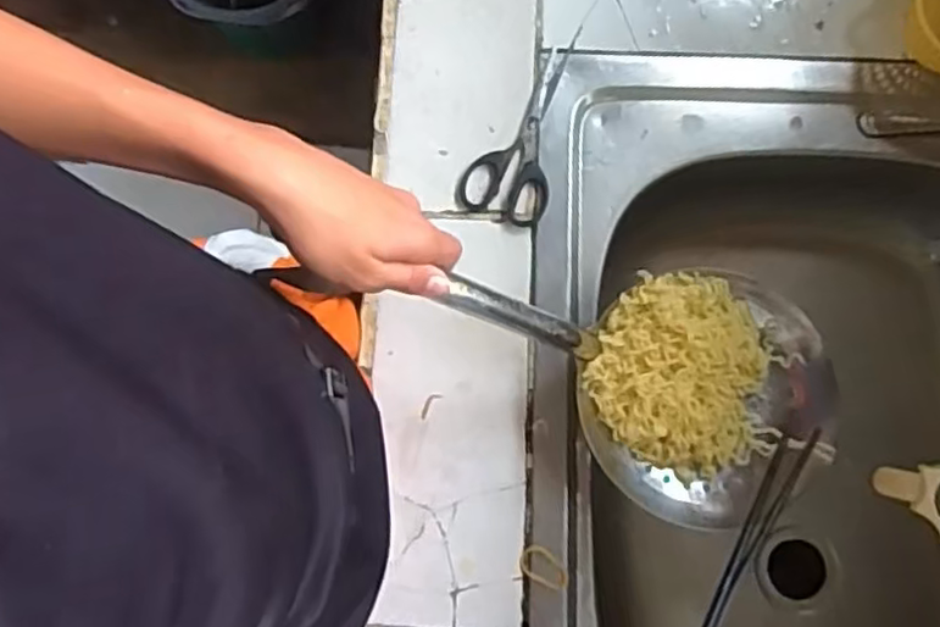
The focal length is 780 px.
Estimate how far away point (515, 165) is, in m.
0.621
